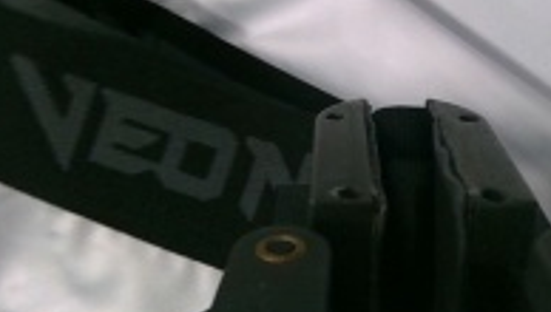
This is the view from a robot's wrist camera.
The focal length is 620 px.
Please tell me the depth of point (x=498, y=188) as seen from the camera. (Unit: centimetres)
7.3 centimetres

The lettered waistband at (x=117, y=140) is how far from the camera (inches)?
5.5 inches

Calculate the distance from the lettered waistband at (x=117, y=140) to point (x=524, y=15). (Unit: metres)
0.093 metres

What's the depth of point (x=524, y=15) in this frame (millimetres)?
127 millimetres

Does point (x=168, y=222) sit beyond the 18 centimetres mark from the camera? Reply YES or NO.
NO

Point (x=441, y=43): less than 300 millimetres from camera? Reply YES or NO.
YES

